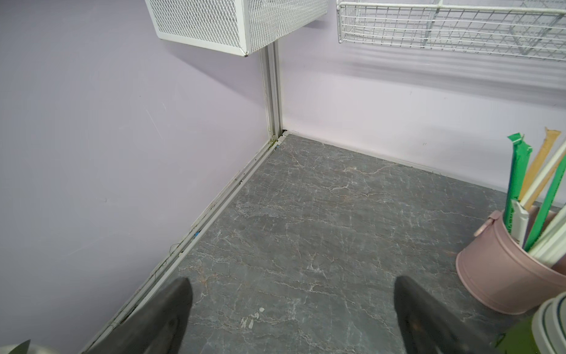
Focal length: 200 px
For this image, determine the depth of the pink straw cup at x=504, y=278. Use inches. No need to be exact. 10
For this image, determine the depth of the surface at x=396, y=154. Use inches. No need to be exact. 21
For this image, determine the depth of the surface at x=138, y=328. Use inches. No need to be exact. 3
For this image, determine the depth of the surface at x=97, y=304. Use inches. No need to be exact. 13
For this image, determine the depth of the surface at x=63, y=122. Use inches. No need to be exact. 10
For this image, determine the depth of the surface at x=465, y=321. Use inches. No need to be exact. 11
